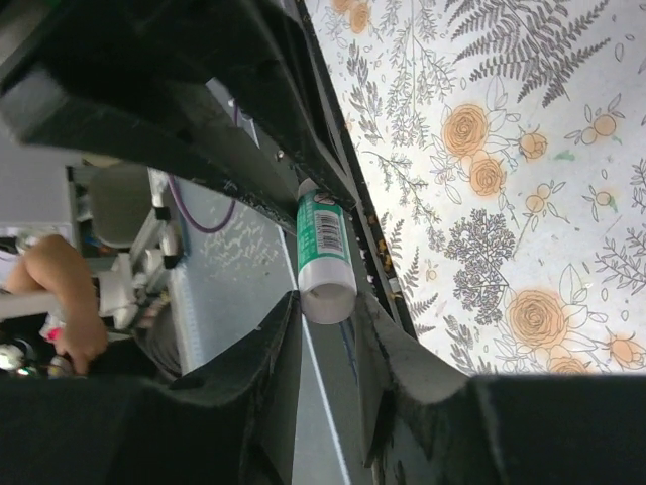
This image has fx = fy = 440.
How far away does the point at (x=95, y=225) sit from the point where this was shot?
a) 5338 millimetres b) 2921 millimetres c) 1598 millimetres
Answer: c) 1598 millimetres
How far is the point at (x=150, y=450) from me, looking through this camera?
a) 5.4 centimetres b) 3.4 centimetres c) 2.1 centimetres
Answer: b) 3.4 centimetres
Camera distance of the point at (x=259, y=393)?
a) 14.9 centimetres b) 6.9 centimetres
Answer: b) 6.9 centimetres
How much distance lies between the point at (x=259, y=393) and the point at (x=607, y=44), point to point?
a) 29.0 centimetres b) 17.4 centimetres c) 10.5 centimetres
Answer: a) 29.0 centimetres
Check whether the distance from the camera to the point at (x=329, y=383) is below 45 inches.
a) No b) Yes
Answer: b) Yes
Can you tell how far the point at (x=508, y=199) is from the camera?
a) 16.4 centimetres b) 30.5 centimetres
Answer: b) 30.5 centimetres
